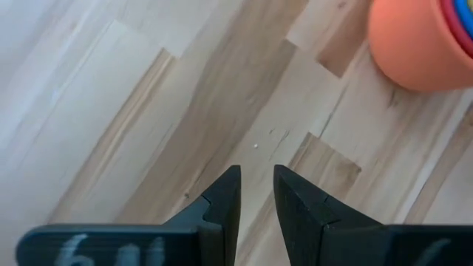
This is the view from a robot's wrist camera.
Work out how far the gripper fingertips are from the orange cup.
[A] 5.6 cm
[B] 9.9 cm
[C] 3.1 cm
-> [B]
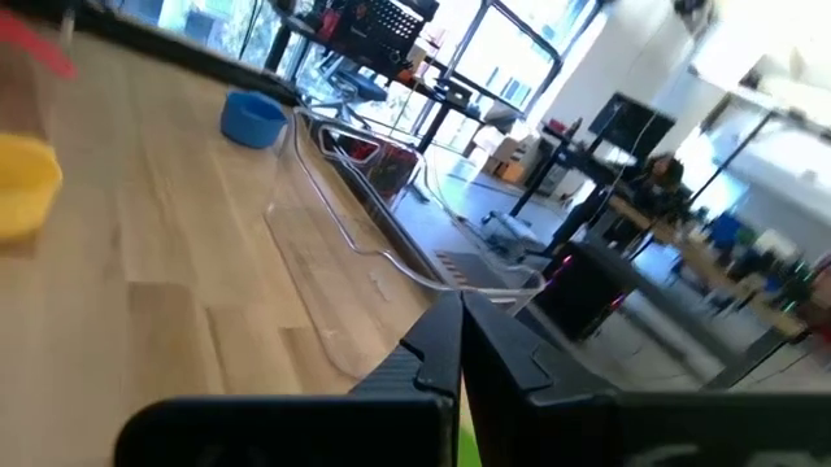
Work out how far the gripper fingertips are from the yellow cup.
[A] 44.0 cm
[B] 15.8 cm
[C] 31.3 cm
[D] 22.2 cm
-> [C]
